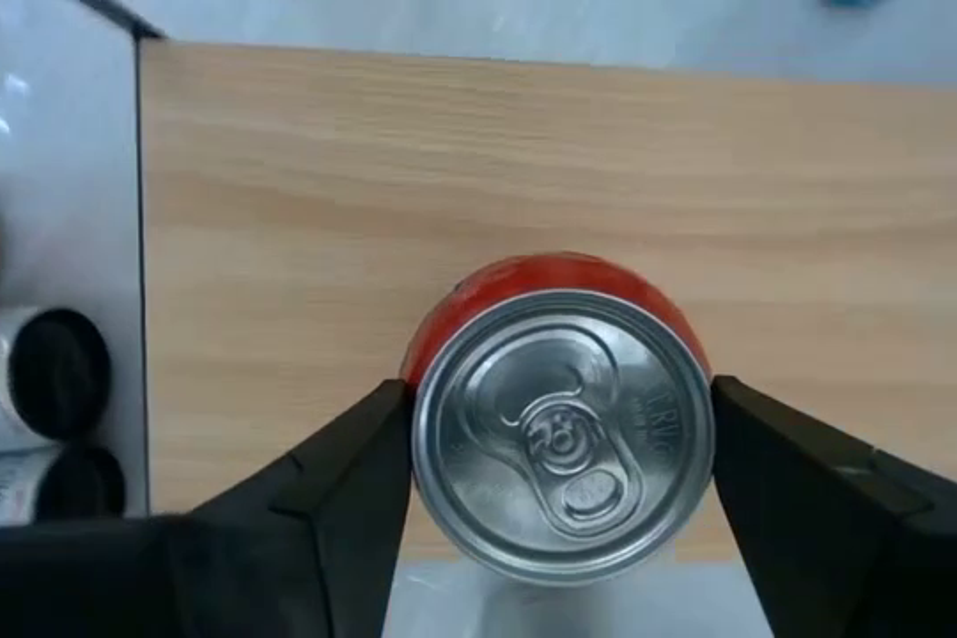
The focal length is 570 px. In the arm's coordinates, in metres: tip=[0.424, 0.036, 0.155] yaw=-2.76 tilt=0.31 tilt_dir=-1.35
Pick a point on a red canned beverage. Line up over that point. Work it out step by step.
Red canned beverage: pixel (562, 435)
Where the gripper would land: (560, 417)
Gap right in the picture ≈ 0.000 m
Gap up in the picture ≈ -0.001 m
Picture right, in the arm's axes = (cos(yaw), sin(yaw)) = (cos(-2.76), sin(-2.76)) = (-0.928, -0.372)
Picture up, in the arm's axes = (-sin(yaw), cos(yaw)) = (0.372, -0.928)
Move = gap right × picture right + gap up × picture up = 0.000 × (-0.928, -0.372) + (-0.001) × (0.372, -0.928) = (0.000, 0.001) m
New position = tip + move = (0.424, 0.036) + (0.000, 0.001) = (0.424, 0.037) m
Distance to move = √(0.000² + 0.001²) = 0.001 m
Already lined up (within 0.02 m)? 0.001 < 0.02, so yes
